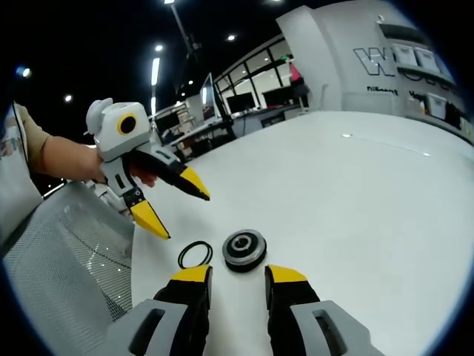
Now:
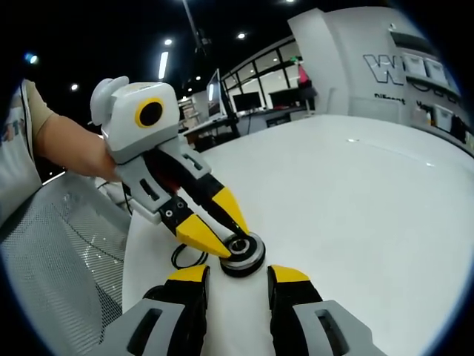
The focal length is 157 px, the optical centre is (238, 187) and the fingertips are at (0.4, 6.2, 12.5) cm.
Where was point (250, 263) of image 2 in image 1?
[253, 258]
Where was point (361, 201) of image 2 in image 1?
[358, 195]
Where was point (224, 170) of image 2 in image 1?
[221, 172]
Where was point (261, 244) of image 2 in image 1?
[262, 240]
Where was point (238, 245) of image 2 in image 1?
[240, 242]
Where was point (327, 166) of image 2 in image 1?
[324, 163]
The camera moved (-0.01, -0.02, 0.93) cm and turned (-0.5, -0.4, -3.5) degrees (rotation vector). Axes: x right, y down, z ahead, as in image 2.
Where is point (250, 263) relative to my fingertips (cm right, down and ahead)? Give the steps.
Match in image 1: (253, 258)
Lens distortion: small
With the camera's turn undone = (253, 258) rotated by (0.5, 0.4, 3.5) degrees = (250, 257)
Shift in y = 257 − 263 = -6 px, too small to triangulate
Depth by eye ≈ 11.9 cm
Right of the camera ≈ 1.0 cm
Down from the camera ≈ 6.2 cm
Offset = (right, down, depth) − fingertips = (1.0, 6.2, 11.9) − (0.4, 6.2, 12.5) = (0.6, 0.0, -0.6) cm
Between the fingers? yes
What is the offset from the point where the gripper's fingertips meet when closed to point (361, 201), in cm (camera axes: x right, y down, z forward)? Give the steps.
Match in image 1: (358, 195)
Lens distortion: too large to triangulate
Depth by eye ≈ 15.7 cm
Right of the camera ≈ 16.0 cm
Down from the camera ≈ 1.7 cm
Offset = (right, down, depth) − fingertips = (16.0, 1.7, 15.7) − (0.4, 6.2, 12.5) = (15.6, -4.5, 3.2) cm
Between the fingers? no
